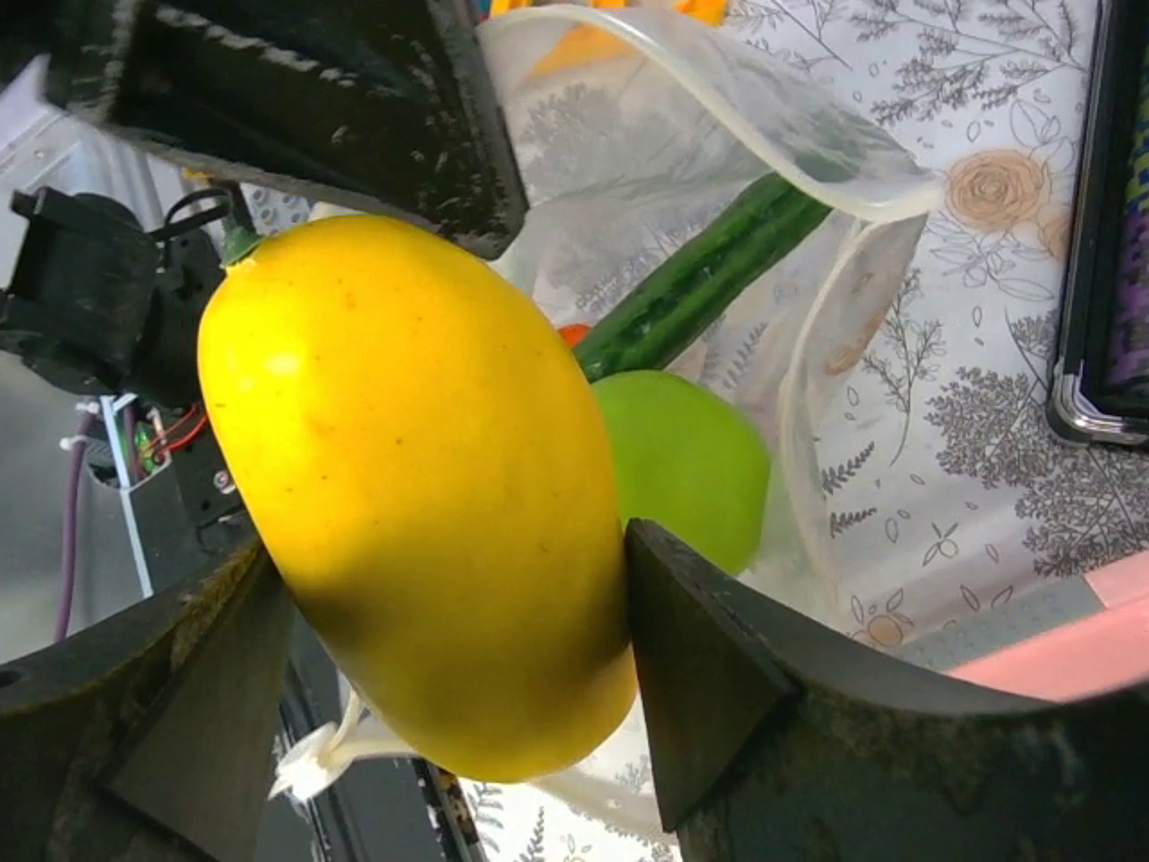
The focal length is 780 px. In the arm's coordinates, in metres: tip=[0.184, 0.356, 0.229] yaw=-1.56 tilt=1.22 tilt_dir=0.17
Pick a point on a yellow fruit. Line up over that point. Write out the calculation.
Yellow fruit: at (408, 421)
Spot straight below the gripper: (461, 535)
Error right in the image ≈ 0.013 m, after correcting for the viewing angle (in raw pixels, the point is left of the landing spot)
Error up in the image ≈ 0.006 m
Image right, in the arm's axes = (cos(yaw), sin(yaw)) = (cos(-1.56), sin(-1.56)) = (0.011, -1.000)
Image up, in the arm's axes = (-sin(yaw), cos(yaw)) = (1.000, 0.011)
Move = error right × image right + error up × image up = 0.013 × (0.011, -1.000) + 0.006 × (1.000, 0.011) = (0.006, -0.013) m
New position = tip + move = (0.184, 0.356) + (0.006, -0.013) = (0.190, 0.343) m
Distance to move = √(0.006² + (-0.013)²) = 0.014 m
Lined up to begin with (within 0.02 m)? 0.014 < 0.02, so yes
